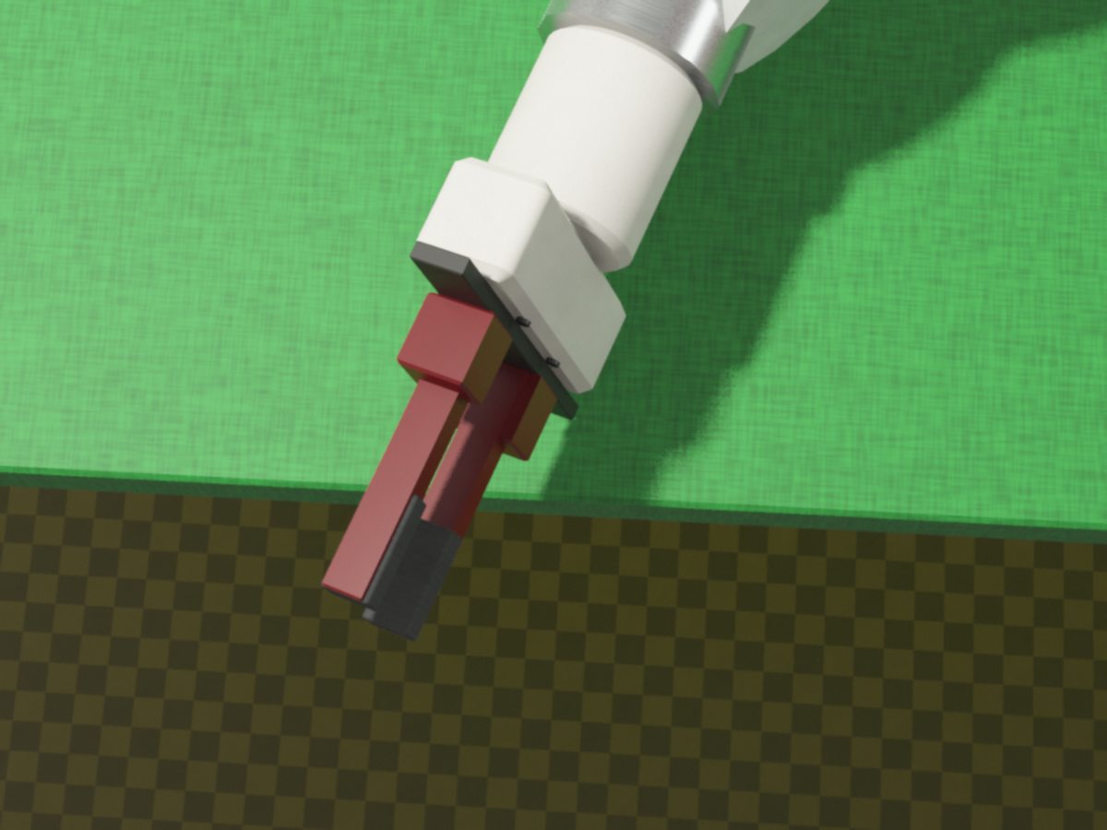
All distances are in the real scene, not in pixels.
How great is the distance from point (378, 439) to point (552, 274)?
0.135 metres

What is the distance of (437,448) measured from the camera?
0.670m

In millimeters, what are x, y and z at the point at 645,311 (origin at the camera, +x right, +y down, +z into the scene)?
(33, -37, 798)

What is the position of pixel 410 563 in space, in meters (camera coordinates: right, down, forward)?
(-0.045, 0.047, 0.697)

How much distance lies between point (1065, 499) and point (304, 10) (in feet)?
1.085

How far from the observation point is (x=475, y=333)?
66.4cm

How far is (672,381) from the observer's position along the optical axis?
79.1 cm

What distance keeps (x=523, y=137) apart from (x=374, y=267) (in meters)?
0.126

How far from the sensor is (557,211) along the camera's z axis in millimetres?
669

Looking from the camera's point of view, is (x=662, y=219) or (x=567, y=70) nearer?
(x=567, y=70)

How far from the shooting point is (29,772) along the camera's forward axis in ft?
5.533

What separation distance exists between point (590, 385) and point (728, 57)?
0.383ft

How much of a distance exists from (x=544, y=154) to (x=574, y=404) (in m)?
0.099

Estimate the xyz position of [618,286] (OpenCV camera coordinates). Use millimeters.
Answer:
(23, -46, 800)

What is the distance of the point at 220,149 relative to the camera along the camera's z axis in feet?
2.672

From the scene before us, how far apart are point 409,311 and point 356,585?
167mm

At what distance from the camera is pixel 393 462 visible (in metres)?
0.669

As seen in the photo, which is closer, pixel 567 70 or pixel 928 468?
pixel 567 70

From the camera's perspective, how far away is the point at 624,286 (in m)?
0.800

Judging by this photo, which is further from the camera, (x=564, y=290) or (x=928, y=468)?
(x=928, y=468)

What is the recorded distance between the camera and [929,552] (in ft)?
5.634
